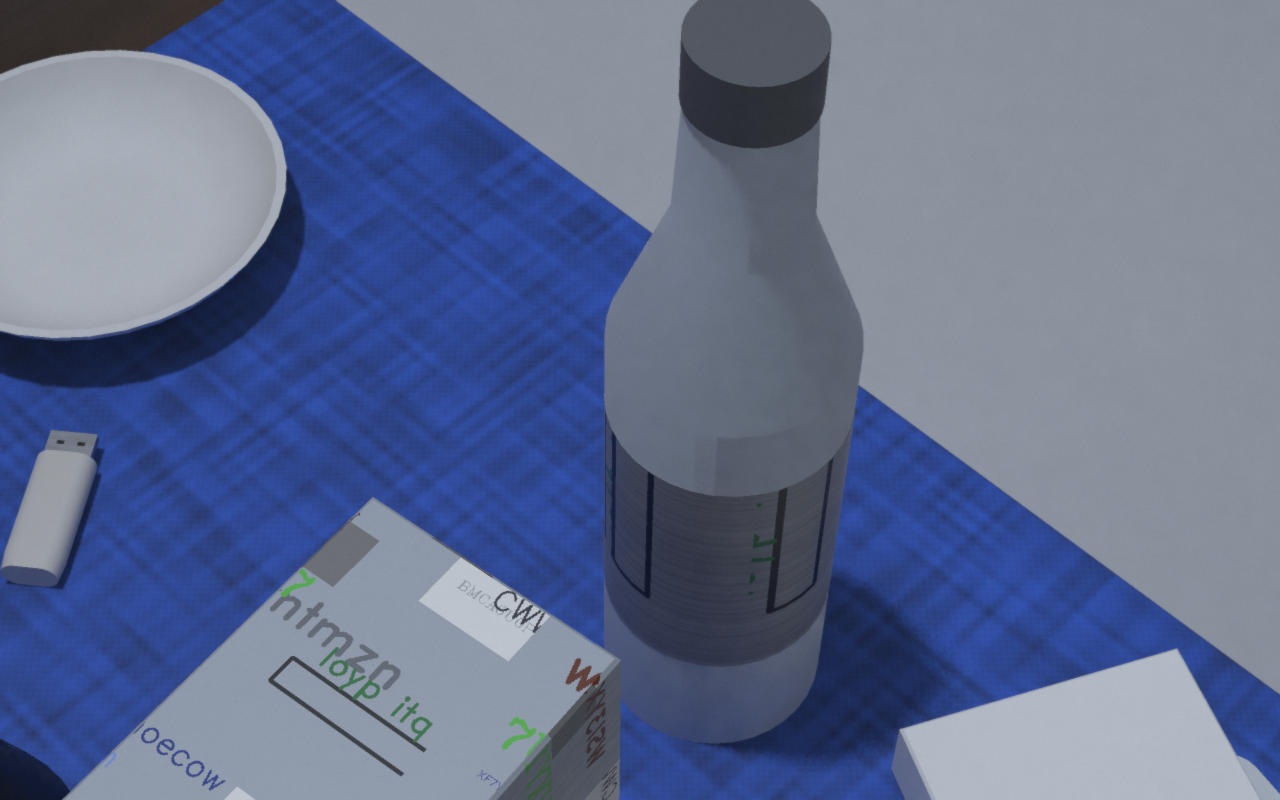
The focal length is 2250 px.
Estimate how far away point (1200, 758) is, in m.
0.584
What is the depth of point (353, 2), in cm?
205.3
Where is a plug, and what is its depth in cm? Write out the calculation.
Pixel: (51, 510)
Endpoints: (23, 497), (80, 516)
Span in the image = sqrt((80 - 23)**2 + (516 - 497)**2) = 60 px
Physical span ~ 1.7 cm
Depth = focal length * physical span / span in the image = 2250 * 1.7 / 60 = 63.8 cm
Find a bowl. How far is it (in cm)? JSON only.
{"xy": [126, 191], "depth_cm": 72.8}
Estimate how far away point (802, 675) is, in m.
0.605
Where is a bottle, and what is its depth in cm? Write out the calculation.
Pixel: (730, 392)
Endpoints: (605, 369), (859, 373)
Span in the image = sqrt((859 - 605)**2 + (373 - 369)**2) = 254 px
Physical span ~ 5.8 cm
Depth = focal length * physical span / span in the image = 2250 * 5.8 / 254 = 51.4 cm
